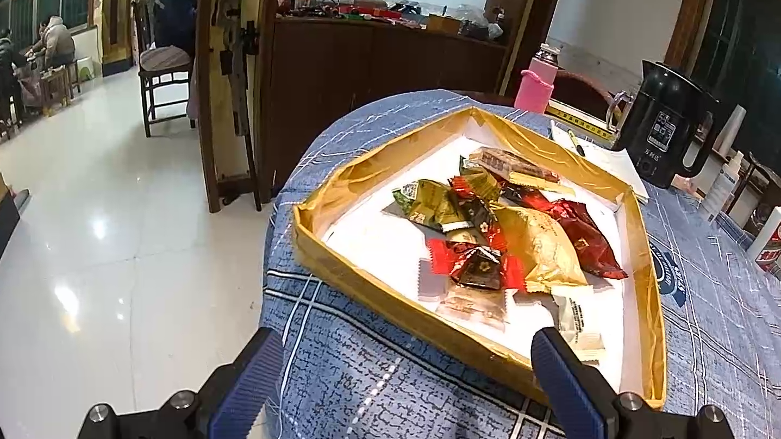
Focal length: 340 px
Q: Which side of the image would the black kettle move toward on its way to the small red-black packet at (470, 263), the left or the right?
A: left
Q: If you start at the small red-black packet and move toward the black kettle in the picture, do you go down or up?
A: up
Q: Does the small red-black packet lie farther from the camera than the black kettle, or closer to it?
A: closer
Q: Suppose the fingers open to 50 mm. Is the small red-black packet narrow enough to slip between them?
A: yes
